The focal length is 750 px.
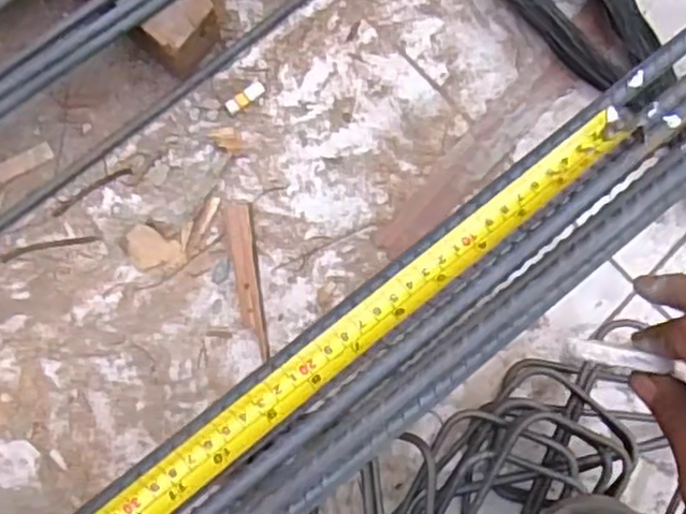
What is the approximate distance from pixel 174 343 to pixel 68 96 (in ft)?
0.656

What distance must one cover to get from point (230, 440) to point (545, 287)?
0.541ft

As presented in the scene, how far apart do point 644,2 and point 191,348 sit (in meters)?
0.446

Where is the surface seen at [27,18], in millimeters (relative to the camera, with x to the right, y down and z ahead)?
(-231, -174, 581)

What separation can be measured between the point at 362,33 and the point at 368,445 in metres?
0.357

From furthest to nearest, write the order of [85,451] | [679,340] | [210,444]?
[85,451] → [210,444] → [679,340]

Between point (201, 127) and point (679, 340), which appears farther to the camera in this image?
point (201, 127)

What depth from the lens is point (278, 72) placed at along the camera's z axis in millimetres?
588

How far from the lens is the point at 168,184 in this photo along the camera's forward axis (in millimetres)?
573

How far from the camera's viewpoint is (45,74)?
0.523 meters

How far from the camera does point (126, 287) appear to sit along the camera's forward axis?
565mm

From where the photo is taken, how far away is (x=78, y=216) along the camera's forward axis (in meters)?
0.571

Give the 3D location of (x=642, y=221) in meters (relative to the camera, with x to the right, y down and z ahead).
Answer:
(0.147, -0.017, 0.361)

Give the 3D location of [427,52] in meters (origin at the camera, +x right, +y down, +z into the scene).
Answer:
(0.067, -0.159, 0.592)

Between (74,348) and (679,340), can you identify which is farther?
(74,348)

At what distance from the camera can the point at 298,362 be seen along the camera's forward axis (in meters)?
0.352

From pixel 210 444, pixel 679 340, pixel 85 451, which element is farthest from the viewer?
pixel 85 451

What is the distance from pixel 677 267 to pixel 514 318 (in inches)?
11.04

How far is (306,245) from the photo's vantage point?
0.571 meters

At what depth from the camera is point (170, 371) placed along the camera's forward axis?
0.558 m

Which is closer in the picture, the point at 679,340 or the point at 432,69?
the point at 679,340

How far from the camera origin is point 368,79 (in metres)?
0.587

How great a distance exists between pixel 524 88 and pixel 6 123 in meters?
0.388
